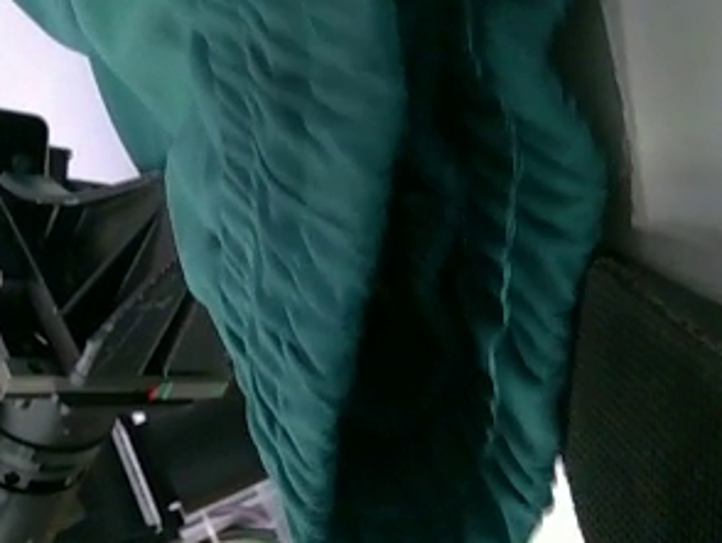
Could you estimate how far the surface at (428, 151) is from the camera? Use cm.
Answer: 13.2 centimeters.
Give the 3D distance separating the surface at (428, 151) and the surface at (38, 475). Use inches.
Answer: 10.6 inches.
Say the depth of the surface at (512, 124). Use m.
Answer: 0.124 meters.
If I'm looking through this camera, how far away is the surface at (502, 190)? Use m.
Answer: 0.130 meters.
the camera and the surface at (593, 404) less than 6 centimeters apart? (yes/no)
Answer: No.
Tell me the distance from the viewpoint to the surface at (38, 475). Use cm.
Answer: 34.7 centimeters.
